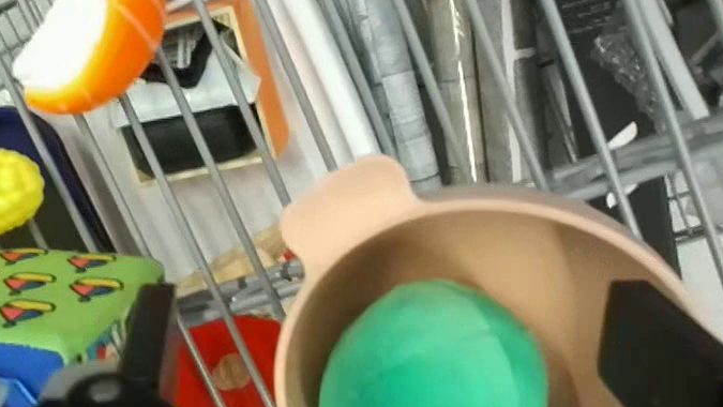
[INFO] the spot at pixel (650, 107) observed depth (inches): 27
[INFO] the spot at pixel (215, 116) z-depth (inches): 25
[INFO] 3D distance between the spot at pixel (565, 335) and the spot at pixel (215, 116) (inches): 17
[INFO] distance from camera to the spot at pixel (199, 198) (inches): 28
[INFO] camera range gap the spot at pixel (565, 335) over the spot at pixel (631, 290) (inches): 3
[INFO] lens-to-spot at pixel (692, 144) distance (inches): 10
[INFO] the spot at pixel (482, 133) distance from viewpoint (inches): 32
